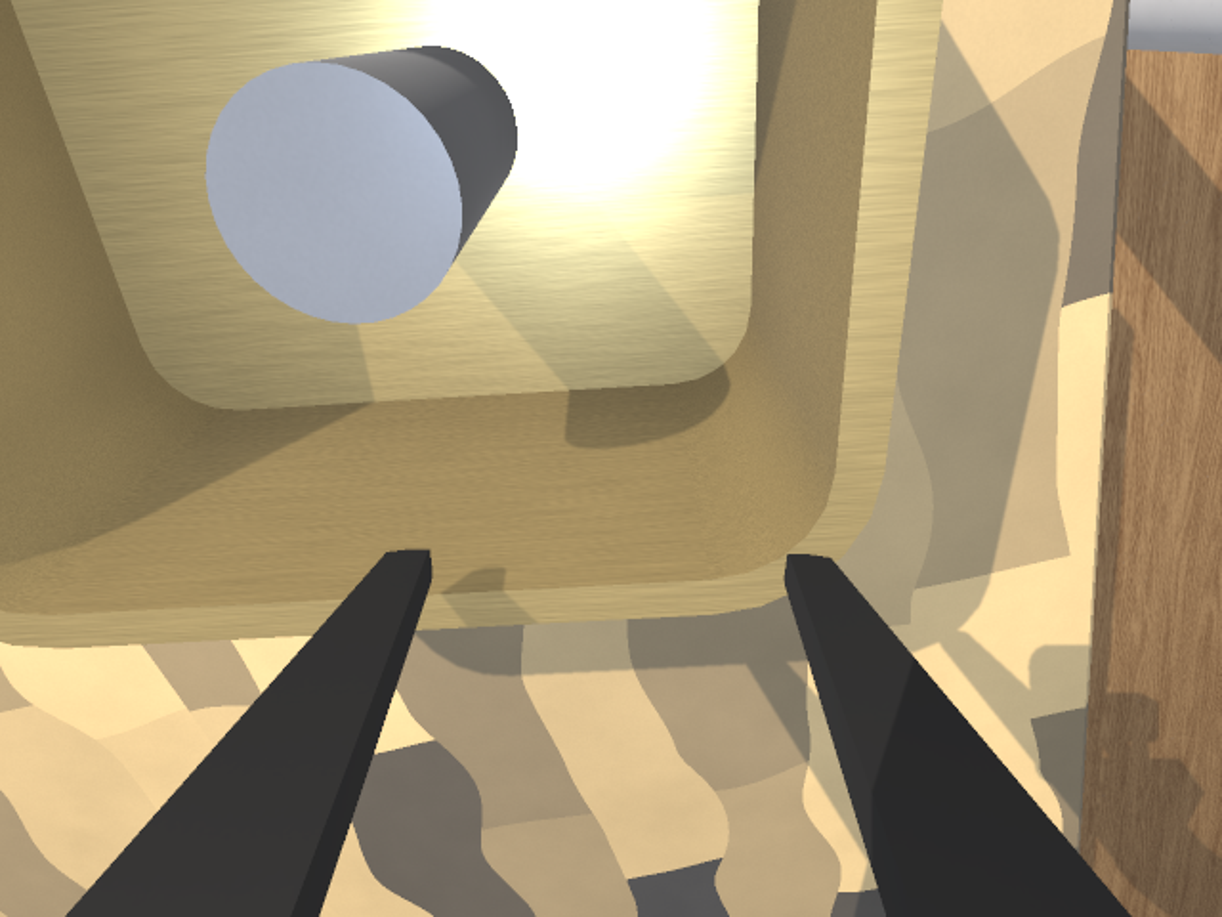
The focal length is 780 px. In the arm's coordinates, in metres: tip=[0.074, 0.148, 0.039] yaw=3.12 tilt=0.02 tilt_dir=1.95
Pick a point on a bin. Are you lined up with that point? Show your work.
Bin: at (501, 415)
Where the gripper would land: (607, 357)
Error right in the picture ~ -0.026 m
Error up in the picture ~ -0.011 m
Picture right, in the arm's axes = (cos(yaw), sin(yaw)) = (cos(3.12), sin(3.12)) = (-1.000, 0.022)
Picture up, in the arm's axes = (-sin(yaw), cos(yaw)) = (-0.022, -1.000)
Move = error right * picture right + error up * picture up = -0.026 * (-1.000, 0.022) + (-0.011) * (-0.022, -1.000) = (0.026, 0.010) m
Target = tip + move = (0.074, 0.148) + (0.026, 0.010) = (0.100, 0.158) m
Length of the move = sqrt(0.026**2 + 0.010**2) = 0.028 m
Lined up (within 0.02 m)? 0.028 >= 0.02, so no
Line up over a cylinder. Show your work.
Cylinder: at (359, 176)
Where the gripper would land: (607, 357)
Error right in the picture ~ -0.033 m
Error up in the picture ~ 0.055 m
Picture right, in the arm's axes = (cos(yaw), sin(yaw)) = (cos(3.12), sin(3.12)) = (-1.000, 0.022)
Picture up, in the arm's axes = (-sin(yaw), cos(yaw)) = (-0.022, -1.000)
Move = error right * picture right + error up * picture up = -0.033 * (-1.000, 0.022) + 0.055 * (-0.022, -1.000) = (0.032, -0.056) m
Target = tip + move = (0.074, 0.148) + (0.032, -0.056) = (0.106, 0.092) m
Length of the move = sqrt(0.032**2 + (-0.056)**2) = 0.064 m
Lined up already (within 0.02 m)? 0.064 >= 0.02, so no
